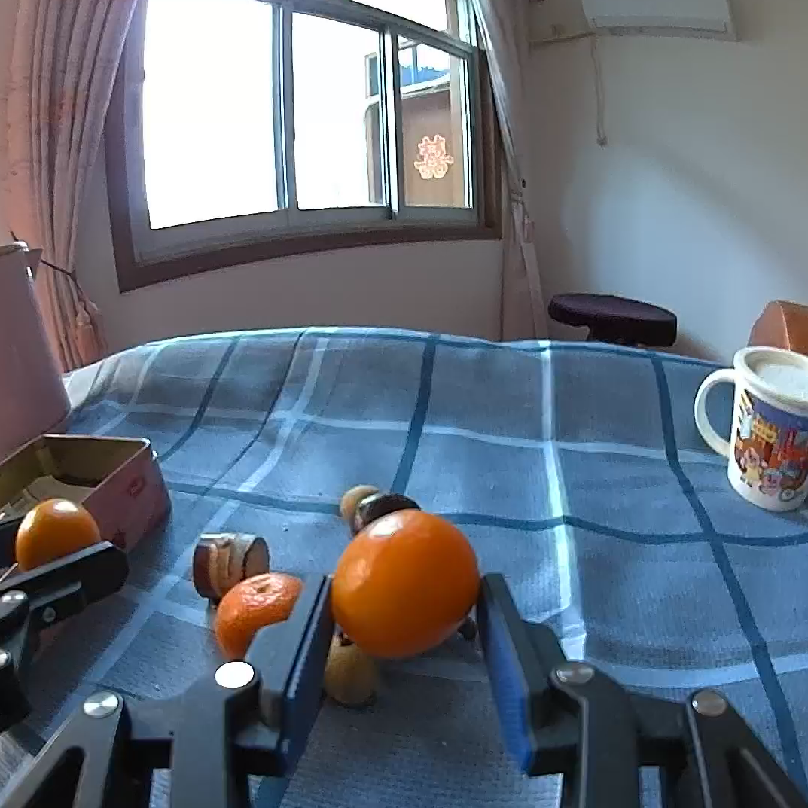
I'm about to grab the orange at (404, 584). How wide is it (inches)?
1.5
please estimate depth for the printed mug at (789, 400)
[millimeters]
212
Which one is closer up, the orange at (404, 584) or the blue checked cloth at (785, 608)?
orange
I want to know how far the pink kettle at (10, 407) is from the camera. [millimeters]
360
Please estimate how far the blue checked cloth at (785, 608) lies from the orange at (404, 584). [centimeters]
23.0
